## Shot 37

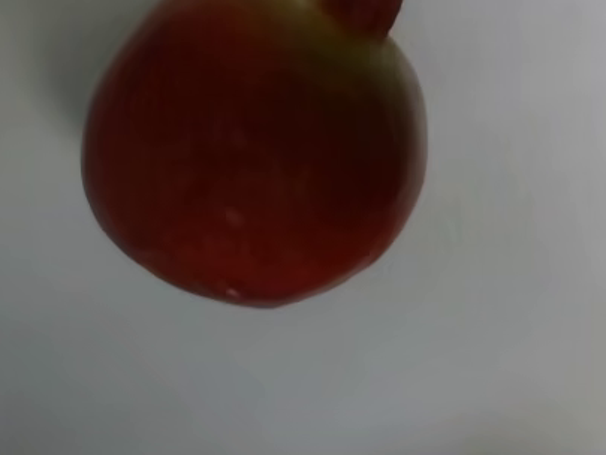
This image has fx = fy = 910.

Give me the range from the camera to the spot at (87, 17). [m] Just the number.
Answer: 0.234
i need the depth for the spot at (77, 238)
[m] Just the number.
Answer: 0.257
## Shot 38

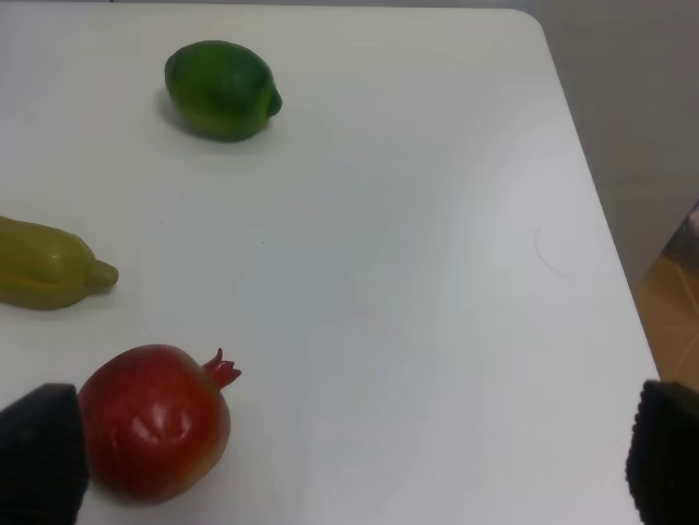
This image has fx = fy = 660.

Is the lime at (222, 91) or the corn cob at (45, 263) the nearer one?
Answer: corn cob
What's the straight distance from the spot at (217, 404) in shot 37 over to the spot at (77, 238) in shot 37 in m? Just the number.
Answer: 0.066
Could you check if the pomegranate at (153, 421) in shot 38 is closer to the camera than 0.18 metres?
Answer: no
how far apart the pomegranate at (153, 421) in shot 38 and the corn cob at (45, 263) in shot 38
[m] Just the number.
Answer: 0.160
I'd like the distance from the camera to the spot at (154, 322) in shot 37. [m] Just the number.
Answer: 0.267
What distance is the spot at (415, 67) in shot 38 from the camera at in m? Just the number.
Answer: 0.618
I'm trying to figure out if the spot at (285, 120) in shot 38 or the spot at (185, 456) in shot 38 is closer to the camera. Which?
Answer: spot at (185, 456) in shot 38
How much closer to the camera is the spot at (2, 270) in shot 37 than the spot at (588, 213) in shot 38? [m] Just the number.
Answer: 0.245
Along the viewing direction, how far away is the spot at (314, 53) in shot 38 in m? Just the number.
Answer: 0.630
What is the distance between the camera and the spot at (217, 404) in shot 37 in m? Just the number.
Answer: 0.277
